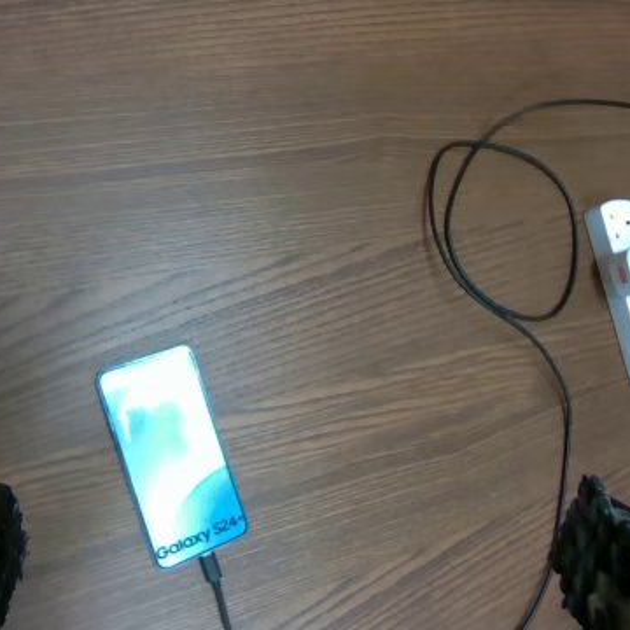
Which direction must the phone be moved, horizontally, to be centred in the photograph? -> right
if the fingers only open to 4 inches, is the phone narrow enough for them? -> yes
